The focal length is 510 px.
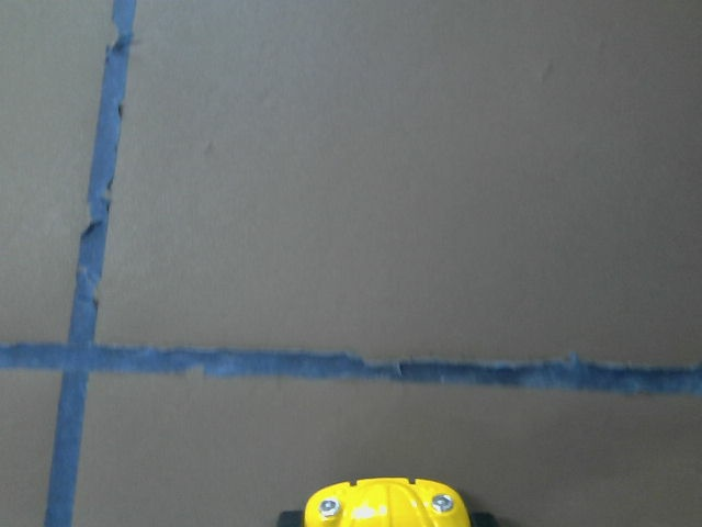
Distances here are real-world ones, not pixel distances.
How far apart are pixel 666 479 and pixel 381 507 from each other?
3.44 inches

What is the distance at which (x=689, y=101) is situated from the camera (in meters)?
0.173

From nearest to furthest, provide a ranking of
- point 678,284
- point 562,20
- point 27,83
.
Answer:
point 678,284 → point 562,20 → point 27,83

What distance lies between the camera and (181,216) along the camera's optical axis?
0.620 feet

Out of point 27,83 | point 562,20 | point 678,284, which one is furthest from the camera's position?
point 27,83

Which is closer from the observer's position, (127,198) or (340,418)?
(340,418)

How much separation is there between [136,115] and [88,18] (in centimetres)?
5.3

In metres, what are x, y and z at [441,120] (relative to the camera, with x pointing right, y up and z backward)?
(0.032, 0.053, -0.183)

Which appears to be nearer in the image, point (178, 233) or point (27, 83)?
point (178, 233)

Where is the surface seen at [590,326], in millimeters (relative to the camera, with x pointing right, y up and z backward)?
(76, -19, -163)

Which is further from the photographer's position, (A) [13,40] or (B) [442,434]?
(A) [13,40]

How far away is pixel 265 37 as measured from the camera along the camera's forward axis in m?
0.199

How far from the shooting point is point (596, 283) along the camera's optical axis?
0.166 m

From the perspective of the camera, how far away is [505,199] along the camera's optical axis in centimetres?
17.5

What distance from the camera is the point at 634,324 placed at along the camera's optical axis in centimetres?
16.2

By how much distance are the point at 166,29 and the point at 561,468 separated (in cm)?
21.6

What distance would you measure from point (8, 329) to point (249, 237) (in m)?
0.098

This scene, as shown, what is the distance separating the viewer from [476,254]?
172 millimetres

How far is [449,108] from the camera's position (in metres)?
0.184

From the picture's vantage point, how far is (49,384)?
7.19 inches

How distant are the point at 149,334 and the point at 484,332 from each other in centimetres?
11.6

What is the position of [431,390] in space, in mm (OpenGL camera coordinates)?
(26, -40, -166)

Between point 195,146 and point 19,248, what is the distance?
79mm
